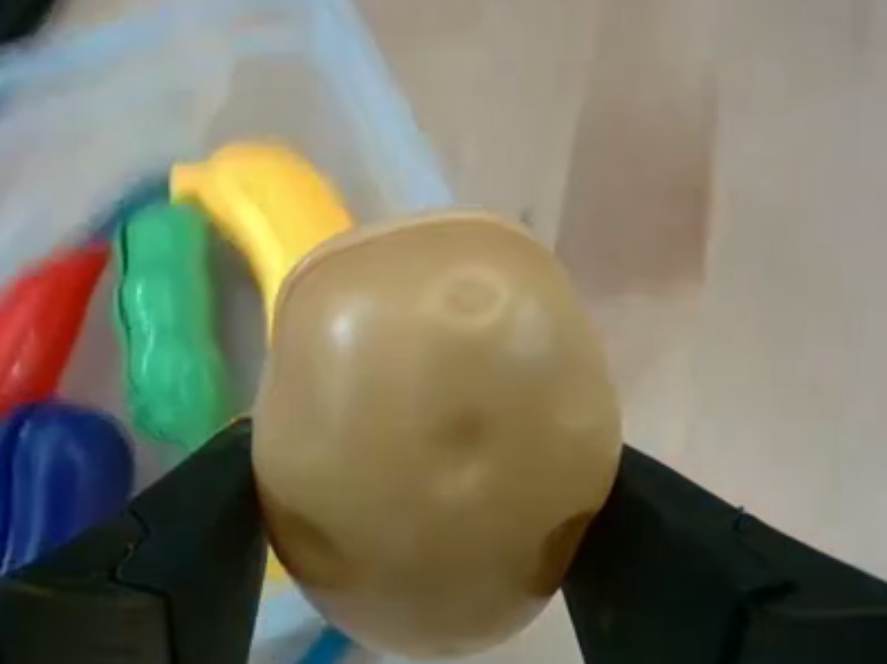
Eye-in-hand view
Which direction, right or left, would a camera pan that heads toward the red pepper at [12, 355]? Return JSON.
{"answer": "left"}
If I put my fingers on the right side of the tan potato, from the camera's view, are they between the tan potato and the red pepper at [12, 355]? Return JSON.
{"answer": "no"}
If an editor dragged the two together until they overlapped, respecting occlusion by depth, which of the red pepper at [12, 355] or the tan potato would get covered? Return JSON.
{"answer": "the red pepper"}
Consider two claims. First: the red pepper at [12, 355] is farther from the lens than the tan potato. Second: the tan potato is farther from the lens than the red pepper at [12, 355]. Which one is correct, the second claim or the first claim? Return JSON.
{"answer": "the first claim"}
